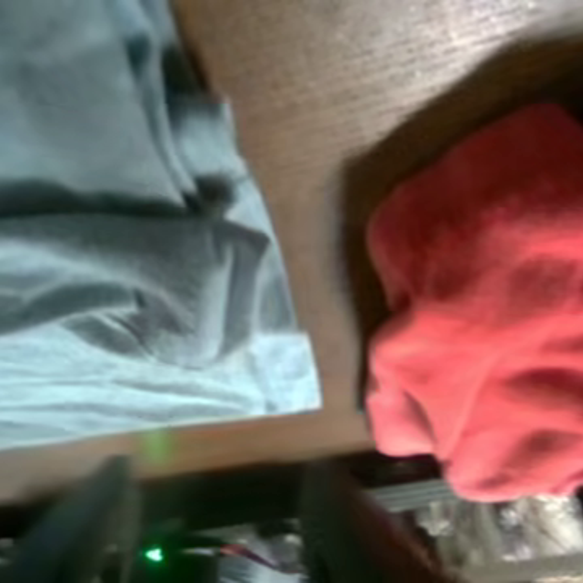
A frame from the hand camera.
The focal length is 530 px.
Which way and how far, horizontally and vertically, to line the fingers up with the cloth at [556, 253]?
A: 66 millimeters right, 35 millimeters down B: 66 millimeters left, 35 millimeters up C: 66 millimeters left, 35 millimeters down D: 66 millimeters right, 35 millimeters up
D
